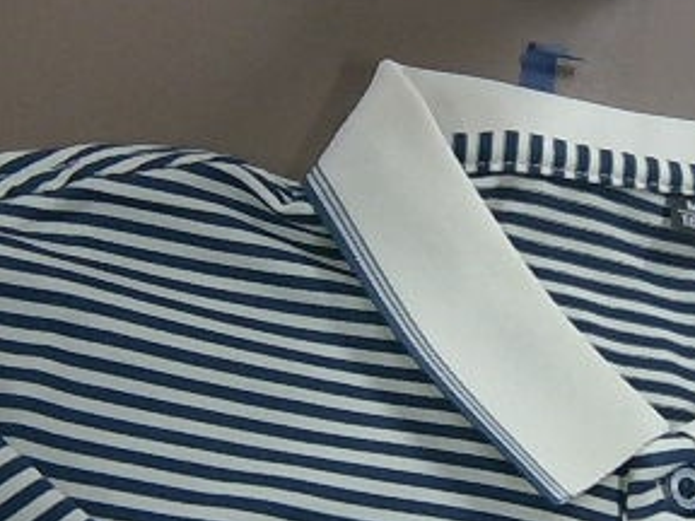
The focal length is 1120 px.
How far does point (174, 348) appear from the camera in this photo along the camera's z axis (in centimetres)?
25.5

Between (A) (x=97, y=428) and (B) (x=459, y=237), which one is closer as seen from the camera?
(A) (x=97, y=428)

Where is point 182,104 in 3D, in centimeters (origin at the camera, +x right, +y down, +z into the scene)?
(-4.0, -3.8, 28.9)

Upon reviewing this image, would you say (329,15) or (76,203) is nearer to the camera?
(76,203)

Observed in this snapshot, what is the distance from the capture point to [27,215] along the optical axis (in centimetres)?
26.5

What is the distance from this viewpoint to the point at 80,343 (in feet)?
0.83

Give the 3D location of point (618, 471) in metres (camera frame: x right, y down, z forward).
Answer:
(0.064, 0.050, 0.257)

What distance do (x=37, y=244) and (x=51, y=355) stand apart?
2.7cm

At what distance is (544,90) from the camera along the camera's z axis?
12.19 inches

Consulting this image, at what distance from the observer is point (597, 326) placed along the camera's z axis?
0.28 meters

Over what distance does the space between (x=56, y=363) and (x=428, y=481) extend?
0.276 feet

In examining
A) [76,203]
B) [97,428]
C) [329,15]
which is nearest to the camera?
[97,428]

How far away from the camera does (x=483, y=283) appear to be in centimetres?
26.8

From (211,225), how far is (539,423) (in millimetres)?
89

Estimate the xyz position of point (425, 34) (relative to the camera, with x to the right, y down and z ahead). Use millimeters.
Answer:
(22, -62, 312)

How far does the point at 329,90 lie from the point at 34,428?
0.11 meters

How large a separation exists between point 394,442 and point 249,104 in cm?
9.6

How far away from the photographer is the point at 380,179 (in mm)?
274

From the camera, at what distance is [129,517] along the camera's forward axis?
9.34 inches

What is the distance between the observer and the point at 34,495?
9.20 inches

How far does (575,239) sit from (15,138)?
13.8 cm

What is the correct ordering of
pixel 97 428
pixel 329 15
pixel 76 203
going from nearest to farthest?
pixel 97 428 < pixel 76 203 < pixel 329 15
